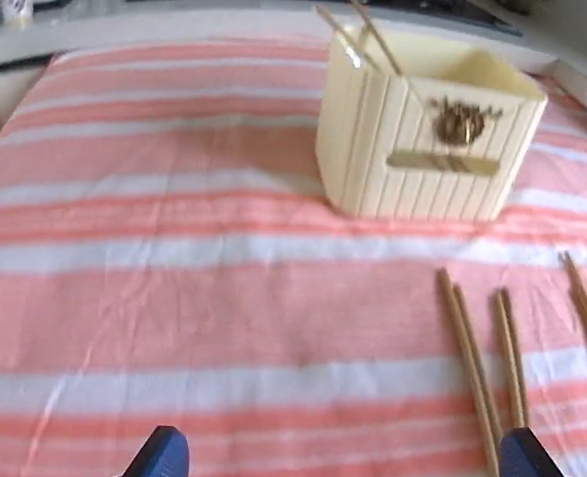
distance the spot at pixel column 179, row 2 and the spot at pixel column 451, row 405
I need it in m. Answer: approximately 0.717 meters
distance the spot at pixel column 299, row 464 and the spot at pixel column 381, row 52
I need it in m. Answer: approximately 0.346 meters
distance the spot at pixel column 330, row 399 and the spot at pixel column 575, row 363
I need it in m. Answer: approximately 0.184 meters
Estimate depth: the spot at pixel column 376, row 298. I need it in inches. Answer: approximately 12.2 inches
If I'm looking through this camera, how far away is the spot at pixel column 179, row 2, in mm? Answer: approximately 686 millimeters
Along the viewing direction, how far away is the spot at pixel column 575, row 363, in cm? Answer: approximately 28.0 centimeters
